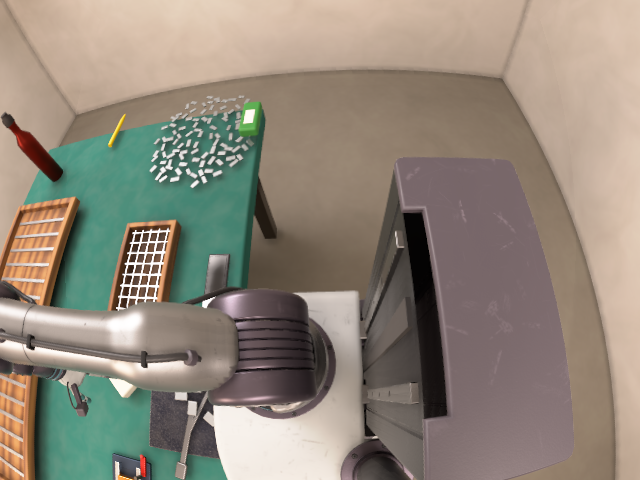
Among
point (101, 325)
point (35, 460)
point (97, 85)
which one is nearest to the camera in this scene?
point (101, 325)

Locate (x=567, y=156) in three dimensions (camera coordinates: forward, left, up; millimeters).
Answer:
(1521, -1490, 503)

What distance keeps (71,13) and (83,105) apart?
96.3 centimetres

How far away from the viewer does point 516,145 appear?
180.2 cm

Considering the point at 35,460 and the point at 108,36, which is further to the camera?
the point at 108,36

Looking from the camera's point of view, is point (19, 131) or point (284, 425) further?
point (19, 131)

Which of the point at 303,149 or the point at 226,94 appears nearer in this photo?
the point at 303,149

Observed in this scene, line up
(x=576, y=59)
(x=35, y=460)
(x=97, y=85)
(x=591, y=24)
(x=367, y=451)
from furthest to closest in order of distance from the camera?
(x=97, y=85)
(x=576, y=59)
(x=591, y=24)
(x=35, y=460)
(x=367, y=451)

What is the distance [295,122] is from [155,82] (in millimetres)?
1305

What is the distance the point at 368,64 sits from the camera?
7.086ft

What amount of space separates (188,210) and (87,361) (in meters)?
0.67

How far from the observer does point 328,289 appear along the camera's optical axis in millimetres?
1452

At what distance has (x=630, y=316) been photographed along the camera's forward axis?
3.383 ft

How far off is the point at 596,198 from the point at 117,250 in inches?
83.81

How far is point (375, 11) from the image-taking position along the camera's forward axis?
69.34 inches

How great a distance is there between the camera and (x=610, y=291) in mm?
1197

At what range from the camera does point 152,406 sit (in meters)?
0.58

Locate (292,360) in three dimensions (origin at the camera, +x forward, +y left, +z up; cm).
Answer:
(25.8, 2.3, -10.0)

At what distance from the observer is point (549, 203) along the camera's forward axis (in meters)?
1.59

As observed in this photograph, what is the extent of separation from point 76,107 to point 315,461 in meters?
3.31

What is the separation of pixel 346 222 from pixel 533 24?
75.44 inches

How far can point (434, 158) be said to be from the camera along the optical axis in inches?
7.36

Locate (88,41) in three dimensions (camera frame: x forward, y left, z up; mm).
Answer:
(1706, 1760, 1509)
